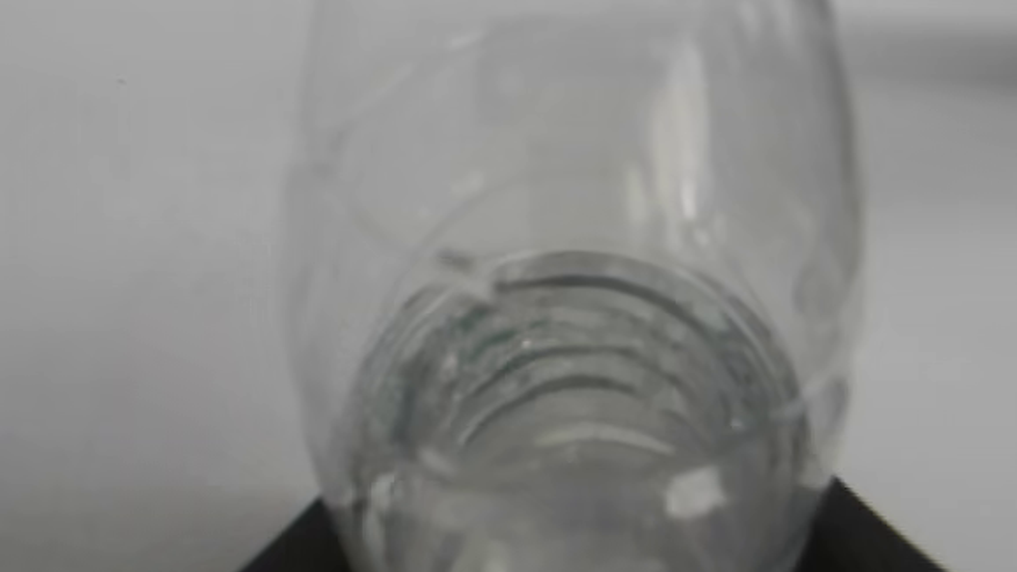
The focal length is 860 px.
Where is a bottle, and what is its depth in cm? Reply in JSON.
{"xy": [572, 198], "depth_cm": 27.0}
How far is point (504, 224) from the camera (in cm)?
25.9
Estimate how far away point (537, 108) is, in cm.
31.0
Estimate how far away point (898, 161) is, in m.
0.27
